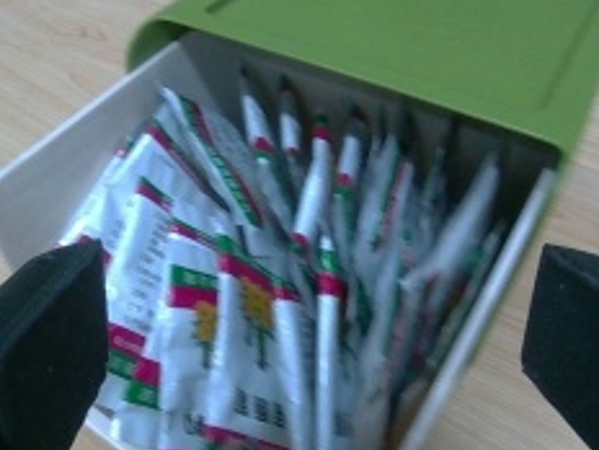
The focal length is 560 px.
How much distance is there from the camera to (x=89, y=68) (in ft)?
1.334

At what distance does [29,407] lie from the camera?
0.067 metres

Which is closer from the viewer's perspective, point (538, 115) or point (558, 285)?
point (558, 285)

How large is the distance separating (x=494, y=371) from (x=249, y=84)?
16.2 centimetres

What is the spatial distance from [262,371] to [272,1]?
13.6cm

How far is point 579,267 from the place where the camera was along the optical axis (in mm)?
89

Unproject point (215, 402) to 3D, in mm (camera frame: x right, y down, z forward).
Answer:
(-22, 47, 146)

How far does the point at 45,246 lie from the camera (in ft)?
0.604

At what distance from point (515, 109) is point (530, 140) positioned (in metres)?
0.011

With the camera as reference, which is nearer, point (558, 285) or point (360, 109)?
point (558, 285)

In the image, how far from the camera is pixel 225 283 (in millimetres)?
160

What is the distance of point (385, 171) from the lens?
0.611ft

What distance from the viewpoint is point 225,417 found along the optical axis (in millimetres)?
146

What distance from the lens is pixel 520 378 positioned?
9.76 inches

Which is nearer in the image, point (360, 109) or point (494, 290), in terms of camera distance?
point (494, 290)

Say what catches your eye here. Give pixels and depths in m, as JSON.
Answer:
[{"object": "green lid", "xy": [411, 19], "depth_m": 0.205}, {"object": "white rectangular box", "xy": [21, 184], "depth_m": 0.170}]

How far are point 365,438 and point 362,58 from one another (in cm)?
11.6

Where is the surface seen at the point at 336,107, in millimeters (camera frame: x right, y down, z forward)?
(14, -46, 226)
